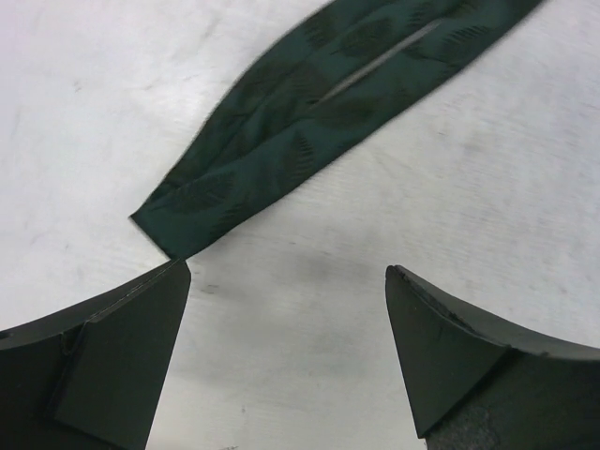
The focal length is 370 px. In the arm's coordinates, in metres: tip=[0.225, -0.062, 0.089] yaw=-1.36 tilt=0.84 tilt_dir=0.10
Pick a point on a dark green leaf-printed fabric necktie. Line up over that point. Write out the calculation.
Dark green leaf-printed fabric necktie: at (296, 110)
Spot straight below the gripper: (275, 250)
Gap right in the image ≈ 0.011 m
Gap up in the image ≈ 0.081 m
Image right, in the arm's axes = (cos(yaw), sin(yaw)) = (cos(-1.36), sin(-1.36)) = (0.209, -0.978)
Image up, in the arm's axes = (-sin(yaw), cos(yaw)) = (0.978, 0.209)
Move = gap right × image right + gap up × image up = 0.011 × (0.209, -0.978) + 0.081 × (0.978, 0.209) = (0.082, 0.006) m
New position = tip + move = (0.225, -0.062) + (0.082, 0.006) = (0.307, -0.056) m
Length of the move = √(0.082² + 0.006²) = 0.082 m
Lined up before the move (within 0.02 m)? 0.082 ≥ 0.02, so no
